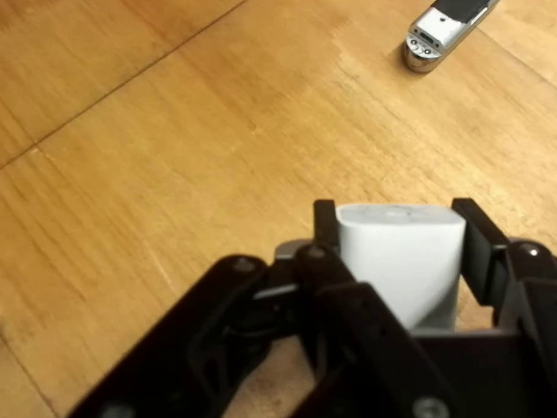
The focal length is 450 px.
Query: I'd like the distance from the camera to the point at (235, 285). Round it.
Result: Approx. 0.11 m
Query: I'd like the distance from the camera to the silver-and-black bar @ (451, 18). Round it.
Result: Approx. 0.25 m
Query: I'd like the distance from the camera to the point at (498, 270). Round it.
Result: Approx. 0.12 m
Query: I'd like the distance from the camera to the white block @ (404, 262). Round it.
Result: Approx. 0.14 m
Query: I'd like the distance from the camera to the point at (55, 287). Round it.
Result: Approx. 0.23 m
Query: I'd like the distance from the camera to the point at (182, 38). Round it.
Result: Approx. 0.29 m
